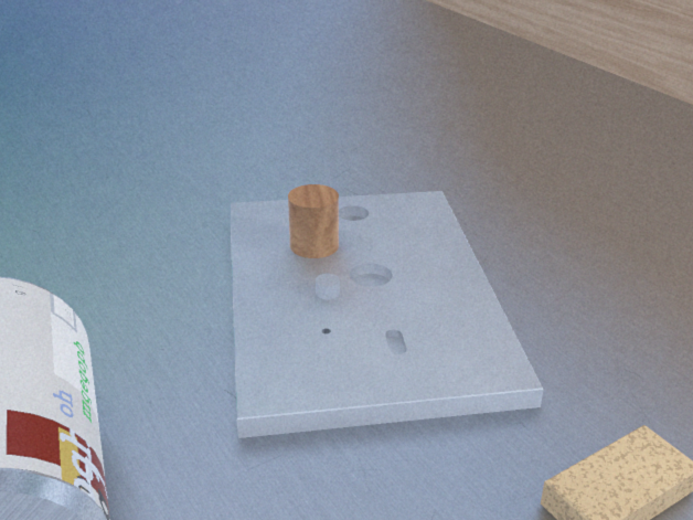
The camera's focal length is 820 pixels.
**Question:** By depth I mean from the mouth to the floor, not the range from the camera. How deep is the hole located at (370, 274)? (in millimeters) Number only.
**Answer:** 6

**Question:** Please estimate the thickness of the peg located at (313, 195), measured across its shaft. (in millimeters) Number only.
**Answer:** 27

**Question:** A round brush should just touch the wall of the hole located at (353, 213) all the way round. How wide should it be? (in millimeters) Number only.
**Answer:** 18

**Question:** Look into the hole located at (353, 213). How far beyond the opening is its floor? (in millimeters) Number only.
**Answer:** 7

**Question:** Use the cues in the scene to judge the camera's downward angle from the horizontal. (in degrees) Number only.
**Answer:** 32

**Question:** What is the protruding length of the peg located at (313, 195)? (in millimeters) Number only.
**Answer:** 31

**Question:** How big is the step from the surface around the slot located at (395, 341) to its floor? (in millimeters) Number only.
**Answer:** 4

